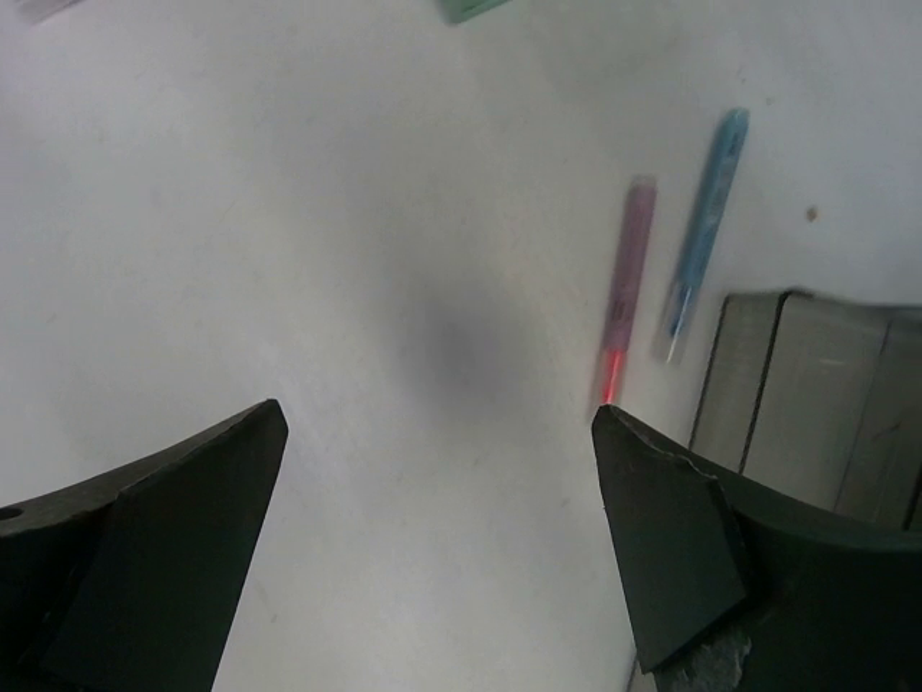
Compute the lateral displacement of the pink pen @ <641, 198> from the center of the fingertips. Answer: For the pink pen @ <641, 198>: 8.9 cm to the right.
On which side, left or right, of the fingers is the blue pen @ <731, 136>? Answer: Right, no doubt.
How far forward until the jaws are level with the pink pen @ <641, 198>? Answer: Roughly 13.9 cm ahead of the tips.
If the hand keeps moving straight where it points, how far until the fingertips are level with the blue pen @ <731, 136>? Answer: That'd be 15.6 cm.
